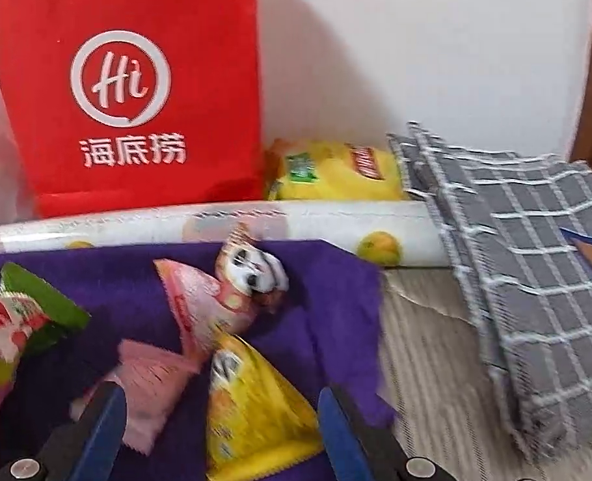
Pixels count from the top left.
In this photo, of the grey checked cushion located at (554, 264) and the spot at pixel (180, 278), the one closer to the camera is the spot at pixel (180, 278).
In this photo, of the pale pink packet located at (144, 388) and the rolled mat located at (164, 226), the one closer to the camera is the pale pink packet.
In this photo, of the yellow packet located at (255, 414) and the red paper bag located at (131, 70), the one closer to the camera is the yellow packet.
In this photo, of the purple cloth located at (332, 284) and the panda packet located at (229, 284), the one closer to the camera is the panda packet.
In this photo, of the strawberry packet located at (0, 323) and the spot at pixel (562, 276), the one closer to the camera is the strawberry packet located at (0, 323).
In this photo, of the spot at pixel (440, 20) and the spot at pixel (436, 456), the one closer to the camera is the spot at pixel (436, 456).
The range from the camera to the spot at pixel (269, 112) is 17.2 inches.
